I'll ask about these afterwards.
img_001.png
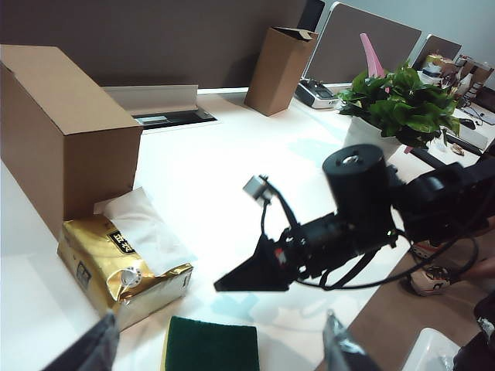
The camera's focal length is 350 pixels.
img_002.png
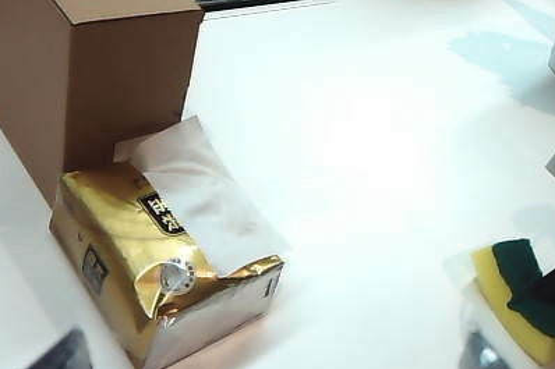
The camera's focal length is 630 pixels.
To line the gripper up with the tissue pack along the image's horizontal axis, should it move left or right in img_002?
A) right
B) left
B
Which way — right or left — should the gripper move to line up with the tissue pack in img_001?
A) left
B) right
A
